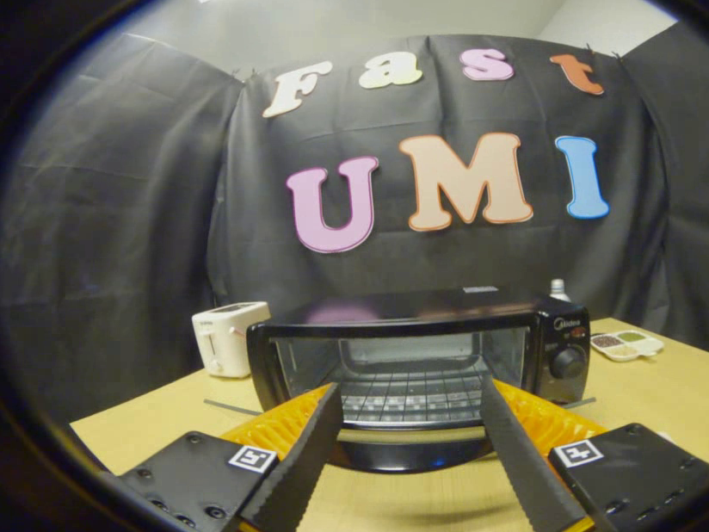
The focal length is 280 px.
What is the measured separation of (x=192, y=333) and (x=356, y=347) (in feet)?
2.366

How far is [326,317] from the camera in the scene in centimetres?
28.8

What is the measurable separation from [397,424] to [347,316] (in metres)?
0.152

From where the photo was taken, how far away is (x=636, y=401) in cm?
20.7

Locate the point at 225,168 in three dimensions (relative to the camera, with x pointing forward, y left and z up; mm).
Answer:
(993, 541, 444)

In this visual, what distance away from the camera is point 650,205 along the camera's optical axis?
20.03 inches

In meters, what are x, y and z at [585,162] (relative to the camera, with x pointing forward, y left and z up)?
(0.585, -0.673, 0.385)

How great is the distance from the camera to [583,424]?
64 millimetres

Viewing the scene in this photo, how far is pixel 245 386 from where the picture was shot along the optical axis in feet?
1.716

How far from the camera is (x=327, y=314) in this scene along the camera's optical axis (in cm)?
30.6

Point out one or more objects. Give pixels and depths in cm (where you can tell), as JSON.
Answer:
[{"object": "control knob", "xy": [568, 362], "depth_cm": 18.7}, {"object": "wire rack", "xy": [409, 391]}, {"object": "small white divided dish", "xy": [626, 344], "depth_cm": 36.3}, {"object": "wooden table", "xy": [685, 394]}, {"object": "white pop-up toaster", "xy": [229, 338], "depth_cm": 54.9}, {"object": "black toaster oven", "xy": [409, 321], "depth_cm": 23.5}]

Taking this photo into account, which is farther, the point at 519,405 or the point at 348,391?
the point at 348,391

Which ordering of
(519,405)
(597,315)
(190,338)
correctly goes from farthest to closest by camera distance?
(190,338) > (597,315) > (519,405)

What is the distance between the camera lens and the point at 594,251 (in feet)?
1.972

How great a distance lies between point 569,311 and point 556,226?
0.598m

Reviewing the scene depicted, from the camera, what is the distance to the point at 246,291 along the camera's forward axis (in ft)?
3.063

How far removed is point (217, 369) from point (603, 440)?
2.252 ft

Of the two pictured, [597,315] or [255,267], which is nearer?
[597,315]
